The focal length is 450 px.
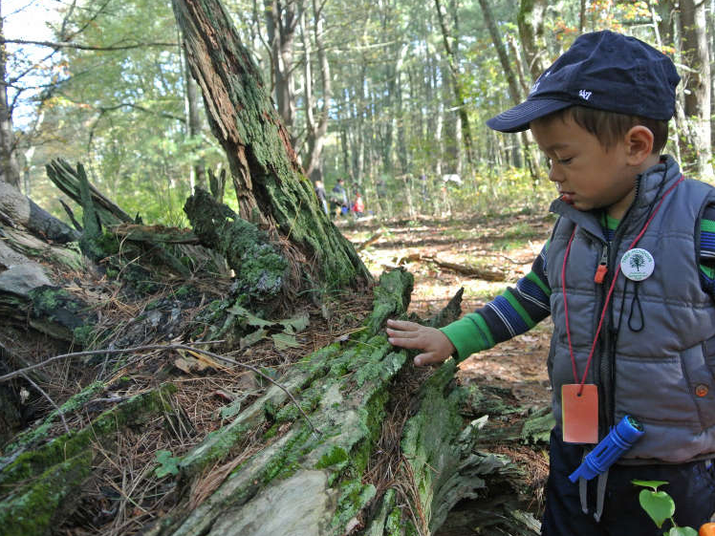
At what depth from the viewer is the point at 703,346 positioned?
1.36m

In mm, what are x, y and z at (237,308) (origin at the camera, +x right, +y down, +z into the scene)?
(-537, 180, 2029)

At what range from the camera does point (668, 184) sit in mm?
1452

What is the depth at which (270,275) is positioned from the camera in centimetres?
213

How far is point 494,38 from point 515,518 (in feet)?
35.4

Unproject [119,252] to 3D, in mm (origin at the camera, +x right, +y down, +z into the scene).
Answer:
(-1363, -88, 2596)

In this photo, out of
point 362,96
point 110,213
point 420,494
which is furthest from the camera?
point 362,96

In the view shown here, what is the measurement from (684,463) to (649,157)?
978 millimetres

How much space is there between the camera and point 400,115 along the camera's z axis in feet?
79.6

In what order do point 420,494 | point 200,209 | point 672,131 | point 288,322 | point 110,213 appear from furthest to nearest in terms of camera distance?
point 672,131 → point 110,213 → point 200,209 → point 288,322 → point 420,494

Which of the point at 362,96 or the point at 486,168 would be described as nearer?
the point at 486,168

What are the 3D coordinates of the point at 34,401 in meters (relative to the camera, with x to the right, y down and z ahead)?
(-1.27, 0.53, 1.78)

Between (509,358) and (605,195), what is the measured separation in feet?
9.08

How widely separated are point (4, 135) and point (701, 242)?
13765 millimetres

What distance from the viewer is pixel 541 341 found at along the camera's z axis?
168 inches

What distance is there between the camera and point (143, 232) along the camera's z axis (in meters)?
2.56

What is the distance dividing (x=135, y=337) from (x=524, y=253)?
6.17m

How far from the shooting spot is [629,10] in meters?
9.13

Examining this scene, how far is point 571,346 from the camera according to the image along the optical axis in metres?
1.54

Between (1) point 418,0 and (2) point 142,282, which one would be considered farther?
(1) point 418,0

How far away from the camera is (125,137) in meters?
25.4

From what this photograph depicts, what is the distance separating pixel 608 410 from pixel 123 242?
8.19 ft
